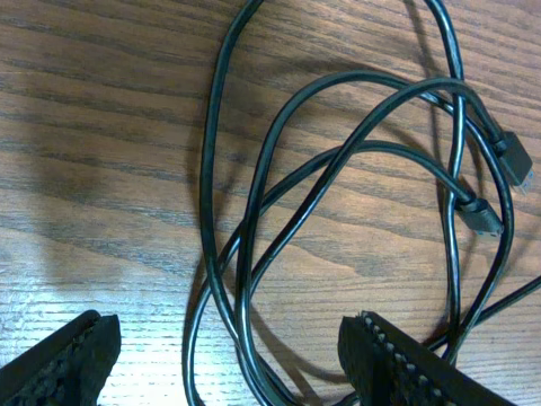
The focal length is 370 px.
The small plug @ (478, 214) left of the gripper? nope
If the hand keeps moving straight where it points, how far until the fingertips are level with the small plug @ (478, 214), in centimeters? 8.3
